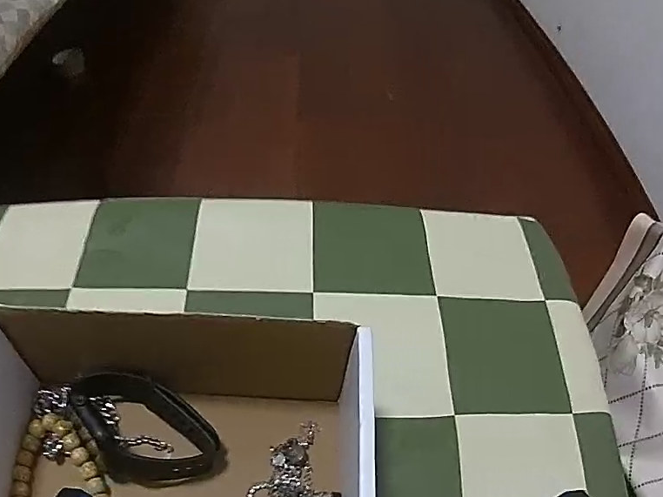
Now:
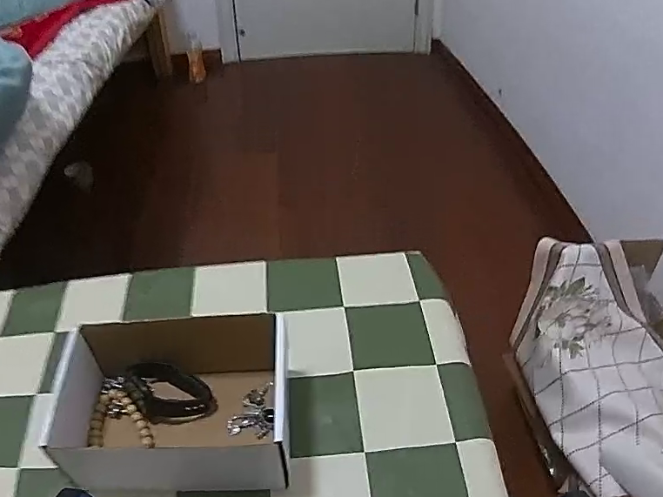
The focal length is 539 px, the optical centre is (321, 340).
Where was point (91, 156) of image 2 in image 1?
[85, 43]
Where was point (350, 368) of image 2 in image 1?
[449, 410]
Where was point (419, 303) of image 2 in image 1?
[545, 304]
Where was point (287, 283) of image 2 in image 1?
[347, 245]
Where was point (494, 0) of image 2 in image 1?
out of view
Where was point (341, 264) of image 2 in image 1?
[429, 222]
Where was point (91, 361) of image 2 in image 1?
[15, 361]
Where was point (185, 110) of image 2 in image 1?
[198, 1]
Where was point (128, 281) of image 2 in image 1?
[94, 212]
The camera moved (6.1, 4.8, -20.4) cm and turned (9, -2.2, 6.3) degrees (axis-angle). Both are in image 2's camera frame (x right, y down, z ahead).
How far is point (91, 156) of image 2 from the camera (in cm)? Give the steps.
Same point in image 1: (85, 43)
Lens distortion: too large to triangulate
Estimated depth ≈ 166.2 cm
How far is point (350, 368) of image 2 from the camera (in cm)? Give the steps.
Same point in image 1: (449, 410)
Lens distortion: small
With the camera's turn undone = (449, 410) rotated by (-9, 2.2, -6.3) degrees = (488, 483)
Disparity in x = 488 - 350 = 138 px
Pixels from centre = 488 - 321 = 167 px
Depth = (focal length · move right - pixels from centre · move ahead) / disparity = (539 · 6.1 - 167 · (-20.4)) / 138 = (3287.9 - (-3406.8)) / 138 = 6694.7 / 138 = 48.5 cm
